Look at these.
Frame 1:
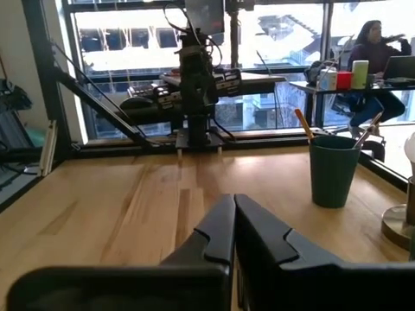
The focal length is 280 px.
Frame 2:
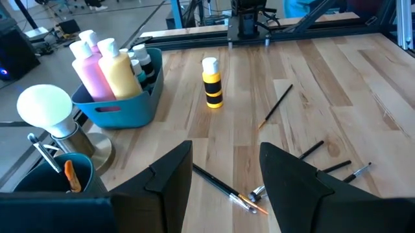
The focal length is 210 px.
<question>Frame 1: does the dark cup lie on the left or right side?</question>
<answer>right</answer>
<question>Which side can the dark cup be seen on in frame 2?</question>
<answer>left</answer>
